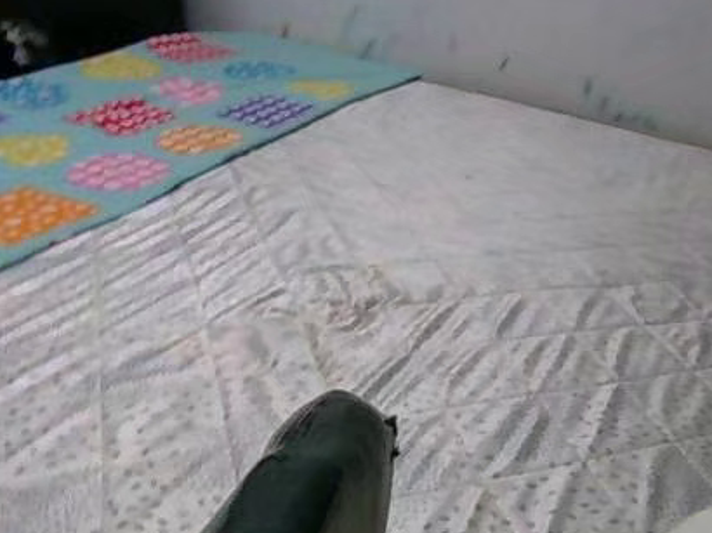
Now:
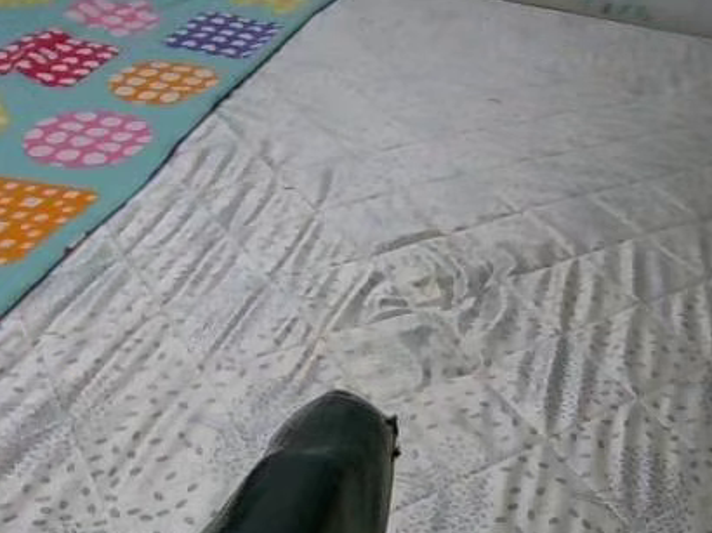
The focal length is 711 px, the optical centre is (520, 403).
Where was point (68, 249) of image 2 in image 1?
[54, 242]
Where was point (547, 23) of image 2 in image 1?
[556, 125]
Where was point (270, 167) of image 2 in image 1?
[246, 205]
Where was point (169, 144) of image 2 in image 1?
[174, 181]
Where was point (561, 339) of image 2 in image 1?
[406, 355]
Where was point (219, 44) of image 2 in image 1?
[260, 117]
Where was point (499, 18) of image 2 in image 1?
[514, 117]
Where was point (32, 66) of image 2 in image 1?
[105, 120]
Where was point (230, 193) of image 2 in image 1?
[203, 220]
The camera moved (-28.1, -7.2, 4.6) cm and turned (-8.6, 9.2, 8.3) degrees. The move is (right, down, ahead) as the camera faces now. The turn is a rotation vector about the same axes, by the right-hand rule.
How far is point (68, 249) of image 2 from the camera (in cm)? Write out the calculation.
In image 1: (54, 242)
Lens distortion: small
Corrected for the turn = (54, 242) rotated by (8.6, -9.2, -8.3) degrees = (-188, 186)
Parallax in x = -188 - 68 = -256 px
Pixels from centre = -188 - 520 = -708 px
Depth = (focal length × move right - pixels from centre × move ahead) / parallax = (711 × (-28.1) - (-708) × 4.6) / (-256) = (-19979.1 - (-3256.8)) / (-256) = -16722.3 / (-256) = 65.3 cm
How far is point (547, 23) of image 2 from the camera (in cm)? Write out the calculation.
In image 1: (556, 125)
Lens distortion: small
Corrected for the turn = (556, 125) rotated by (8.6, -9.2, -8.3) degrees = (388, -4)
Parallax in x = 388 - 547 = -159 px
Pixels from centre = 388 - 520 = -132 px
Depth = (focal length × move right - pixels from centre × move ahead) / parallax = (711 × (-28.1) - (-132) × 4.6) / (-159) = (-19979.1 - (-607.2)) / (-159) = -19371.9 / (-159) = 121.8 cm
